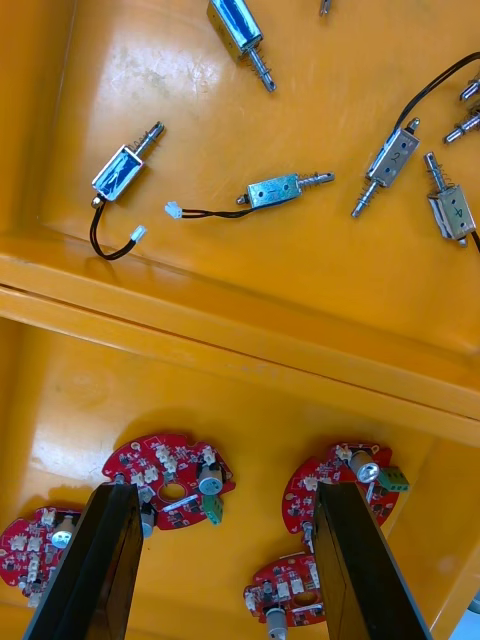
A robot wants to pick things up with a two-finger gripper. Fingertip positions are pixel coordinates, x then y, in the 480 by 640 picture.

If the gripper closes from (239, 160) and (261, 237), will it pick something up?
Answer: Yes

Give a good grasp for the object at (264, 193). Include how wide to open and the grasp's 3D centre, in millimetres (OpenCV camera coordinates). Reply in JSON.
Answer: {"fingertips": [[253, 164], [272, 224]], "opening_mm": 37, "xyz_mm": [19, -69, 234]}

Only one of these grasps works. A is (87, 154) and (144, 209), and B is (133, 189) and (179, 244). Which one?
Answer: A

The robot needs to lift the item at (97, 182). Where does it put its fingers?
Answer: [[96, 153], [146, 198]]

